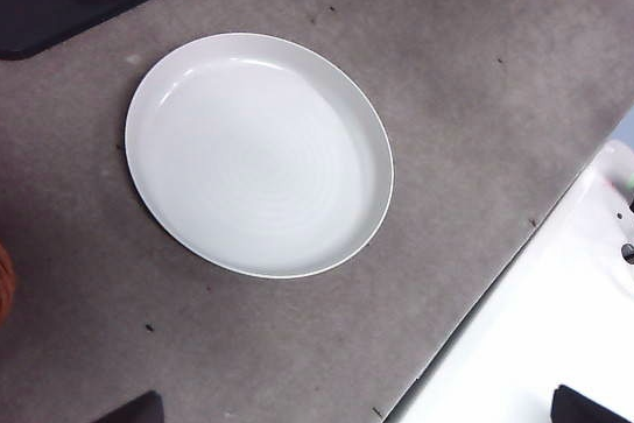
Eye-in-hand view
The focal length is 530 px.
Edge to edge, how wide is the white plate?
18.7 centimeters

